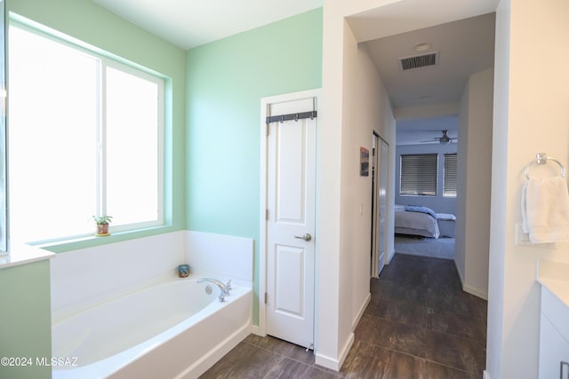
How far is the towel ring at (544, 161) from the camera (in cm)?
134.7
